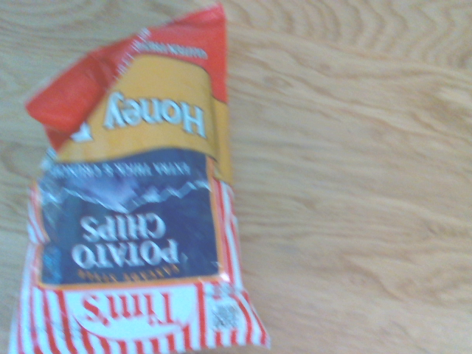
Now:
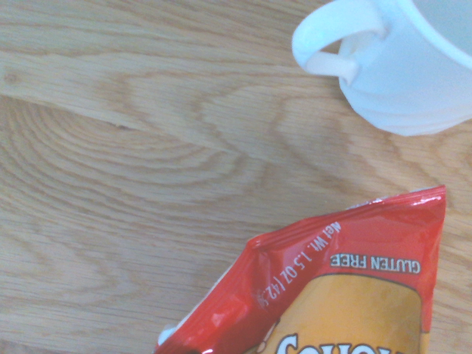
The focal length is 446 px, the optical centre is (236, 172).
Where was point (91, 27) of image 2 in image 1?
out of view
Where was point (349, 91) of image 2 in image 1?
out of view
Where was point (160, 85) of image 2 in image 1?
out of view
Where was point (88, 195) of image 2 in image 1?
out of view
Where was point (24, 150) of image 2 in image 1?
out of view
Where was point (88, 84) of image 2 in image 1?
out of view
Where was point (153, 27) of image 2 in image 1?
out of view
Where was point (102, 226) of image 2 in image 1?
out of view
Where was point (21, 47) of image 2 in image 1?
out of view
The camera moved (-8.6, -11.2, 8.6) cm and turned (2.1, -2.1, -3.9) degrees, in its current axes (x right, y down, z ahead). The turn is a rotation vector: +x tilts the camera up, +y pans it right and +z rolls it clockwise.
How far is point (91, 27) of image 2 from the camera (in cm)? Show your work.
Same point in image 1: out of view, so can't triangulate
Depth by eye ≈ 20.8 cm
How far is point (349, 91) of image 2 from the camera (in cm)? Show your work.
Same point in image 1: out of view, so can't triangulate
Depth by eye ≈ 19.3 cm
